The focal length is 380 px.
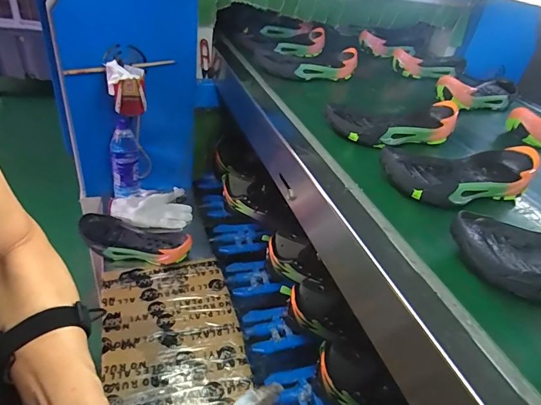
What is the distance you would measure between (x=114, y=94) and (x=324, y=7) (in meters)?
0.526

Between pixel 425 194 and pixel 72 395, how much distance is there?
0.413 meters

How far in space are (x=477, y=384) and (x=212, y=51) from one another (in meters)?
0.852

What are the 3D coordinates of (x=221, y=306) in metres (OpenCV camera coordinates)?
(-0.098, 0.209, 0.757)

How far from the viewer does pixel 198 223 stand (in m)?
0.957

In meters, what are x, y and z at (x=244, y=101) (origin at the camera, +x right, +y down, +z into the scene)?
(-0.049, -0.190, 0.706)

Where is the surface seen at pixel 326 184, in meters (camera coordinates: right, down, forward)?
(0.070, -0.023, 0.473)

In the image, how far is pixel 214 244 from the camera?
95.1 centimetres

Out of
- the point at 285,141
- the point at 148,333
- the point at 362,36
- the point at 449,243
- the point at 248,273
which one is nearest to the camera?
the point at 449,243

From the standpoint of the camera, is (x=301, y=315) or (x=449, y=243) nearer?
(x=449, y=243)

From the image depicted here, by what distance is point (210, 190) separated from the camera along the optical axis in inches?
43.99

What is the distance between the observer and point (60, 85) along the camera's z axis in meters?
0.815

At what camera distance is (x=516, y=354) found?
0.324 meters

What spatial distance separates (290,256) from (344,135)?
334 mm

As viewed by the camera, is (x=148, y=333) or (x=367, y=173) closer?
(x=367, y=173)

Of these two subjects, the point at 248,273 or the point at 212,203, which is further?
the point at 212,203

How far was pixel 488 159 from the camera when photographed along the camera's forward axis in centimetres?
53.7

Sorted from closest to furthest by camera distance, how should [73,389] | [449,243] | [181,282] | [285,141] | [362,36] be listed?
[73,389], [449,243], [285,141], [181,282], [362,36]

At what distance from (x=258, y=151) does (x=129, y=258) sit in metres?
0.387

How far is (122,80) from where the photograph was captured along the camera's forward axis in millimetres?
767

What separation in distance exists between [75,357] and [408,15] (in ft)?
3.548

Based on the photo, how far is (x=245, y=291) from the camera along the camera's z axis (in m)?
0.839

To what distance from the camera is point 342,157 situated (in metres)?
0.600
